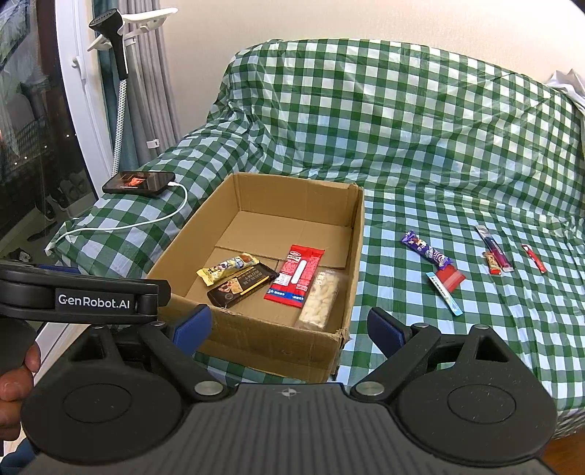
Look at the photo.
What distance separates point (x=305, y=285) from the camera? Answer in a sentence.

The distance from the camera to point (x=305, y=285) comes out to 45.5 cm.

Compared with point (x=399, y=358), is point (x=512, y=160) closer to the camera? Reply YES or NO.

NO

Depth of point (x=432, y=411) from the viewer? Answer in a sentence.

The camera sees point (x=432, y=411) at a depth of 4.5 cm.

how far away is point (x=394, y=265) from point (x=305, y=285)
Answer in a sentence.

Measured in 3D, the distance from point (x=305, y=285) to point (x=394, y=265) is 20.3 cm.

